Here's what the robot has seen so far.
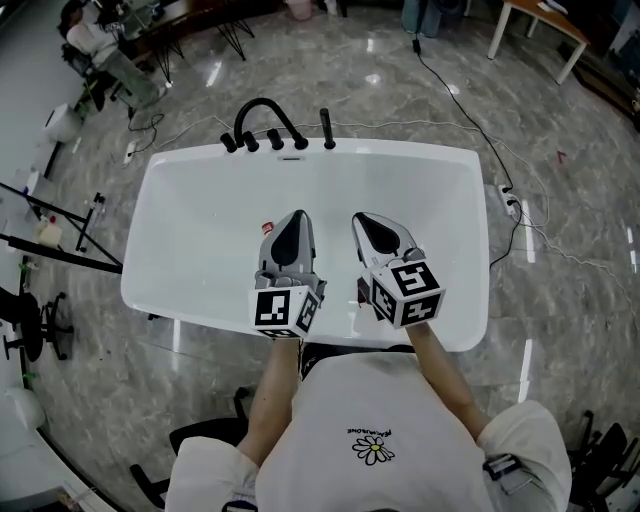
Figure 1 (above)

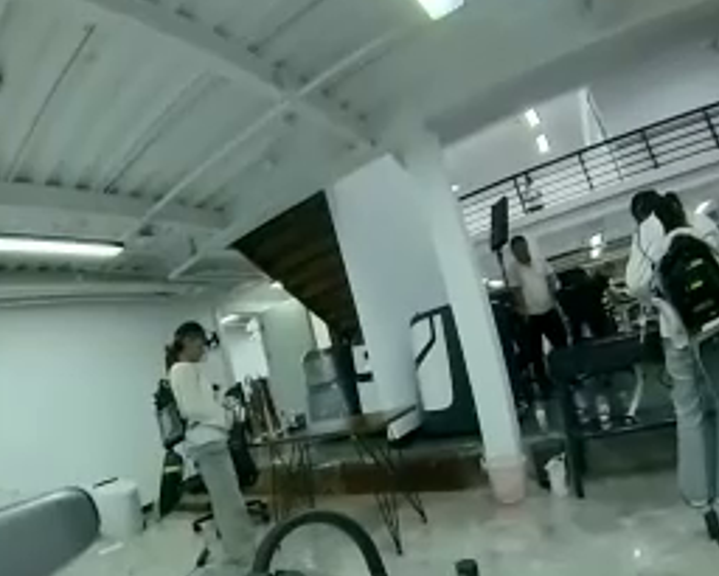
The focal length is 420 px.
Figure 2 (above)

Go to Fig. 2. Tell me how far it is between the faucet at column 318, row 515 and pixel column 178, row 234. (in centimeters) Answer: about 412 centimetres
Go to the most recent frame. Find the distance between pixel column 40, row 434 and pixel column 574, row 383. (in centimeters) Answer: about 448 centimetres
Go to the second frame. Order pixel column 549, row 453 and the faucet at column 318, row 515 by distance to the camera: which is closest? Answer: the faucet at column 318, row 515
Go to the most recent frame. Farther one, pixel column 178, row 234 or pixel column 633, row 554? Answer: pixel column 178, row 234
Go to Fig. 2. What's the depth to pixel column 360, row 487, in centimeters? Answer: about 321 centimetres
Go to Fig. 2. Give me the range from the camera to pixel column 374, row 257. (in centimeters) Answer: about 377 centimetres
